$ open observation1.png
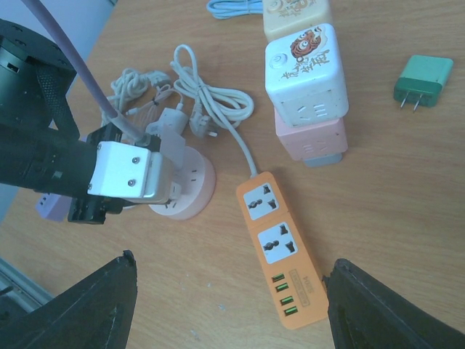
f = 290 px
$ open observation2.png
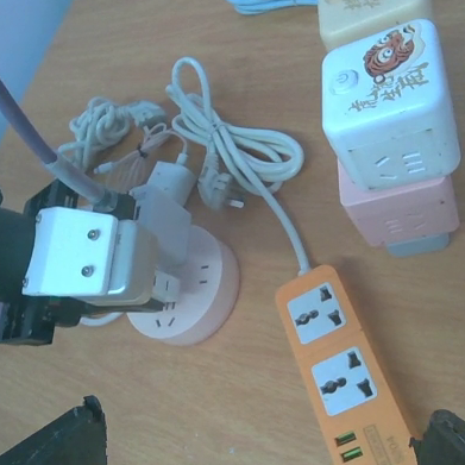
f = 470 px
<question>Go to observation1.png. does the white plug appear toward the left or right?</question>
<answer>right</answer>
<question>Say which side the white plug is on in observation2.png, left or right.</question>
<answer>right</answer>
